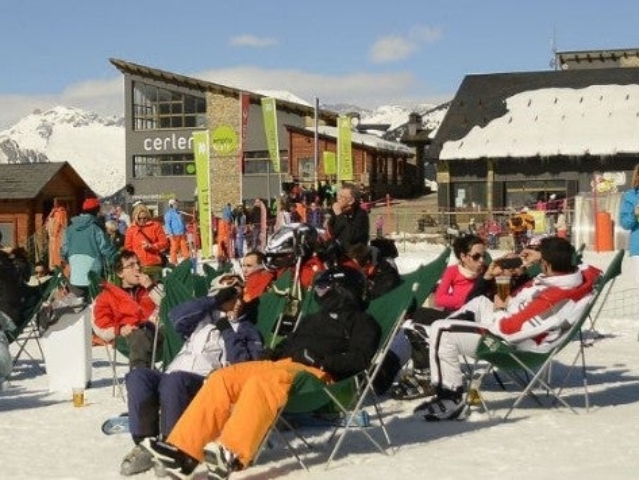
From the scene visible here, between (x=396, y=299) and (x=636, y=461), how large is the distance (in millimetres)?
1278

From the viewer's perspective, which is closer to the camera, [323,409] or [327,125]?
[323,409]

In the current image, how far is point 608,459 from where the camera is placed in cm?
603

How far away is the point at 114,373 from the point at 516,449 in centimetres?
279

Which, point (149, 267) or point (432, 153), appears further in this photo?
point (432, 153)

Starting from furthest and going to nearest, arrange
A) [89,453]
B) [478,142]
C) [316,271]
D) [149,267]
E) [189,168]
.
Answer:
[189,168] > [478,142] > [149,267] > [316,271] > [89,453]

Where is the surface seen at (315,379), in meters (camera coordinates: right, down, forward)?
(-0.02, 0.56, 5.90)

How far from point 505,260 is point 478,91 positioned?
1178 inches

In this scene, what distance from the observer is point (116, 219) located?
2106 cm

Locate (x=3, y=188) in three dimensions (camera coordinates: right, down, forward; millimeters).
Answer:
(-7027, -1150, 31989)

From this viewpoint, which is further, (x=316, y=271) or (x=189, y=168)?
(x=189, y=168)

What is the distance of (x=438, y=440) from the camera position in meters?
6.62

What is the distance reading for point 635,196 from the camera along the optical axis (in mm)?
10839

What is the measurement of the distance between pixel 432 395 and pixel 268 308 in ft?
3.14

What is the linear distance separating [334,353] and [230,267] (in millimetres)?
6216

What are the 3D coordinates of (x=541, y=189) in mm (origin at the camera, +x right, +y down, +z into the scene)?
(5134, -1172, 35248)

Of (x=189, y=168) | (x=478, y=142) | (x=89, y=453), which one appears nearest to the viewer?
(x=89, y=453)

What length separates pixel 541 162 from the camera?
3522cm

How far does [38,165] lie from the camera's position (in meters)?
34.6

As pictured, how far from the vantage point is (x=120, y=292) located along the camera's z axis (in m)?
8.41

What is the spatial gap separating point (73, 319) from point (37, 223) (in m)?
23.6

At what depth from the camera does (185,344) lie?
262 inches

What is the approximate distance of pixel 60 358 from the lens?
8457 mm
